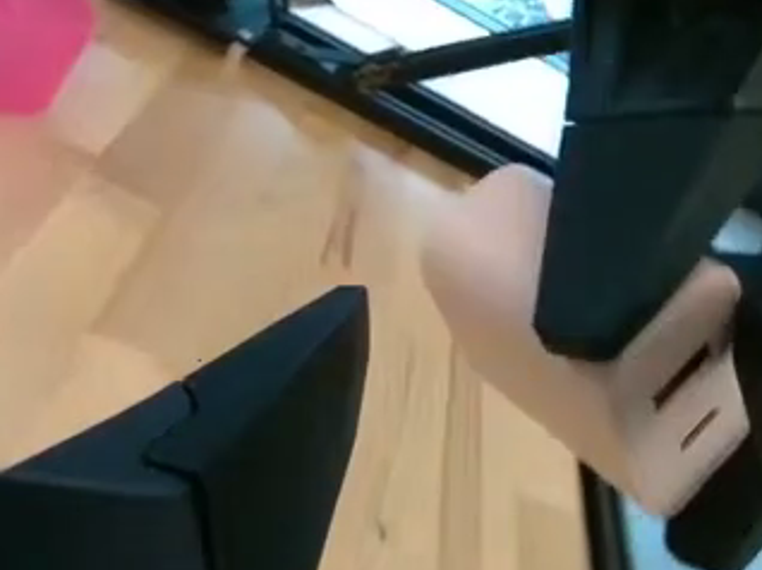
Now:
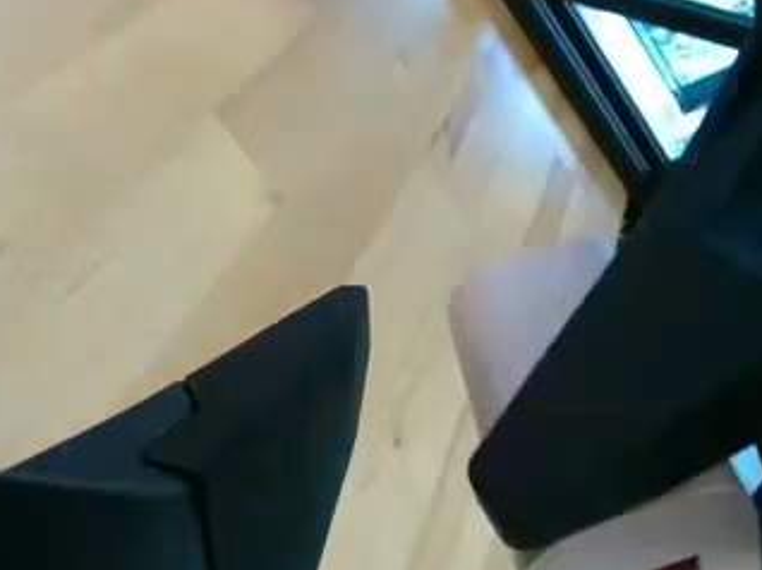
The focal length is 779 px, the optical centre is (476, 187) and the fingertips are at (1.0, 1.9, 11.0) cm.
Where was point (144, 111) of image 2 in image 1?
[23, 356]
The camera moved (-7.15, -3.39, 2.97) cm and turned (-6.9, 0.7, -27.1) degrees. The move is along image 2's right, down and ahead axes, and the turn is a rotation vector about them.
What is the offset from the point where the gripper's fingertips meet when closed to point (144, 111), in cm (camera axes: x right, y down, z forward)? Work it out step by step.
Match in image 1: (23, 356)
Lens distortion: small
With the camera's turn undone = (23, 356) rotated by (6.9, -0.7, 27.1) degrees = (6, 38)
Shift in x = 6 - 144 = -138 px
Pixels from centre = 6 - 476 = -470 px
Depth = (focal length * move right - pixels from centre * move ahead) / shift = (779 * (-7.15) - (-470) * 2.97) / (-138) = (-5569.85 - (-1395.9)) / (-138) = -4173.95 / (-138) = 30.2 cm
Right of the camera = (x - centre x) * depth / focal length = (144 - 476) * 30.2 / 779 = -12.9 cm
Down from the camera = (y - centre y) * depth / focal length = (111 - 187) * 30.2 / 779 = -2.9 cm
From the fingertips = (right, down, depth) - fingertips = (-12.9, -2.9, 30.2) - (1.0, 1.9, 11.0) = (-13.9, -4.8, 19.2) cm
Between the fingers? no
